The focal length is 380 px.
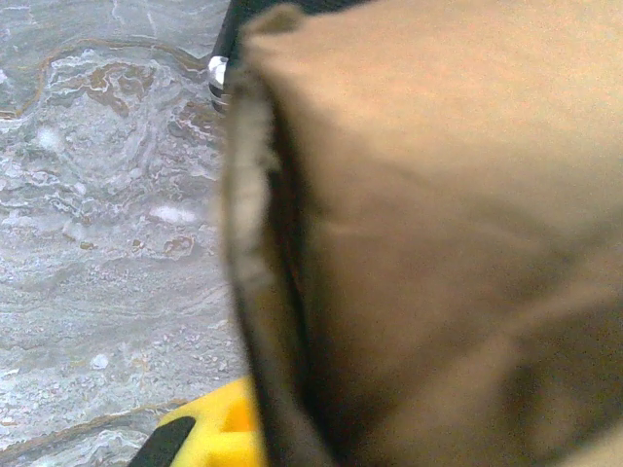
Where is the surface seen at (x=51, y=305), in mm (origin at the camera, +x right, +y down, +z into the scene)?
(-184, 49, 263)

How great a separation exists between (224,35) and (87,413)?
10.73 inches

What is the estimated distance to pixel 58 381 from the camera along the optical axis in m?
0.253

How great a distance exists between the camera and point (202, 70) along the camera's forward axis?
1.063ft

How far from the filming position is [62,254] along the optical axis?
27.1 centimetres

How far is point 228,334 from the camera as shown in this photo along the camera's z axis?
10.95 inches

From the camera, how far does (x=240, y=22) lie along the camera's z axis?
26.6 centimetres

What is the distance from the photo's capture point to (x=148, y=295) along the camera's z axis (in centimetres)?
27.5

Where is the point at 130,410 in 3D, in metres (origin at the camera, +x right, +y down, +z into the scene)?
(-0.126, 0.119, 0.256)

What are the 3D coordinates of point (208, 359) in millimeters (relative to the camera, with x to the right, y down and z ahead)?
(-77, 90, 272)

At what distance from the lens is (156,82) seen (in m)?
0.314

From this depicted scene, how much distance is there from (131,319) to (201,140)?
0.147 meters

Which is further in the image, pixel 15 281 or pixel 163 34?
pixel 163 34

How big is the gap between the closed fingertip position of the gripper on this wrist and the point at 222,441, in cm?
3.8

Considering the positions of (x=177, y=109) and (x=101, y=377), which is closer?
(x=101, y=377)

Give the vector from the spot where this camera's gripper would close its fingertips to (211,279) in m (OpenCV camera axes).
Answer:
(-0.079, -0.001, 0.192)

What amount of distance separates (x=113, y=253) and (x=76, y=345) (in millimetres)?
67

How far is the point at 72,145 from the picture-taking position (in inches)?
11.44

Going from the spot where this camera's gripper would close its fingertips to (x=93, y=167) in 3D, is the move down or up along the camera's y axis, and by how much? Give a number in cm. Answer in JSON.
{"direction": "up", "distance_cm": 8.6}

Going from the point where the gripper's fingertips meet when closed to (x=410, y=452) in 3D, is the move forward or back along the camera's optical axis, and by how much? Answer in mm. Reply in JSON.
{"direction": "back", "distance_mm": 36}

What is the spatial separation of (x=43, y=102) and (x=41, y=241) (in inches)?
4.40

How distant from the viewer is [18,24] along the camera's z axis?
0.306m

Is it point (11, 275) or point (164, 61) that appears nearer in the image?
point (11, 275)

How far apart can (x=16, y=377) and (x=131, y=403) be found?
76 mm

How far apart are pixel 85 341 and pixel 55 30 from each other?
9.91 inches
